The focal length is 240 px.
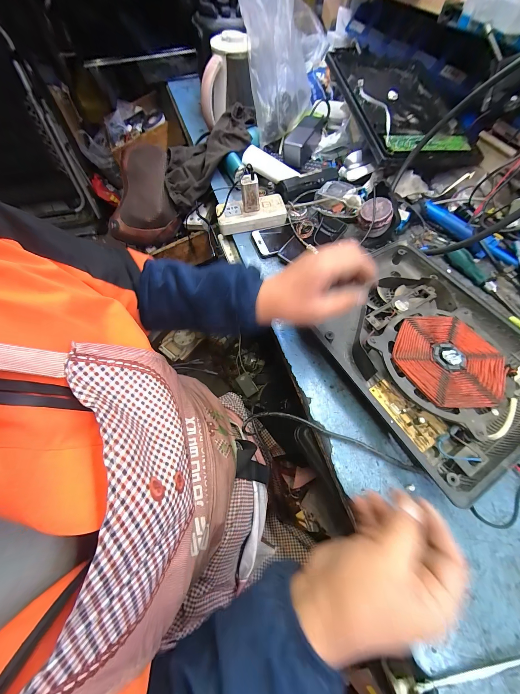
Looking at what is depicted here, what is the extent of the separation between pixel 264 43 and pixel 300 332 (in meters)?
0.70

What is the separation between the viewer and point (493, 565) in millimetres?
278

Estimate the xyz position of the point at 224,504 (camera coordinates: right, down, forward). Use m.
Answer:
(-0.046, 0.201, 0.314)

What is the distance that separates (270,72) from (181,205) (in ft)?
1.42

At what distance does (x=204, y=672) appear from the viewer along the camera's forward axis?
205mm

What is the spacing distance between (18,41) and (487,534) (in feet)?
7.67

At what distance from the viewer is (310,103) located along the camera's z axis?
70.3 cm

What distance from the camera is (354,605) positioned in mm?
183

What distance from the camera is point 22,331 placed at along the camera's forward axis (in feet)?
0.58

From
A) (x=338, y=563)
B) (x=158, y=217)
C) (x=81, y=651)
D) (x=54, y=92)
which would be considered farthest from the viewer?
(x=54, y=92)

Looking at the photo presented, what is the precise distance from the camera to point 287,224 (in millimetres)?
551

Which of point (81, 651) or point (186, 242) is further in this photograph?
point (186, 242)

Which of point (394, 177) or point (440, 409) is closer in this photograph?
point (440, 409)

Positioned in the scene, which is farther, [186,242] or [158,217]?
[186,242]

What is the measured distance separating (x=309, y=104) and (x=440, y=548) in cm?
99.7

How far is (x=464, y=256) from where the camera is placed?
1.593 ft

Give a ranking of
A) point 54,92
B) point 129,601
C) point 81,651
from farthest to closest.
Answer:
point 54,92
point 129,601
point 81,651

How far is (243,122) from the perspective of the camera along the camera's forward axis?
65.8 cm

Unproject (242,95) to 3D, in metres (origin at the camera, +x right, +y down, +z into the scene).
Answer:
(-0.045, -0.654, 0.636)

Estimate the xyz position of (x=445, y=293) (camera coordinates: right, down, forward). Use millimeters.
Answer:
(321, -93, 423)

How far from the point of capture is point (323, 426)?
0.35 metres

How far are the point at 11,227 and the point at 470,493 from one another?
1.680 ft

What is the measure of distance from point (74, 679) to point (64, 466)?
0.386 feet
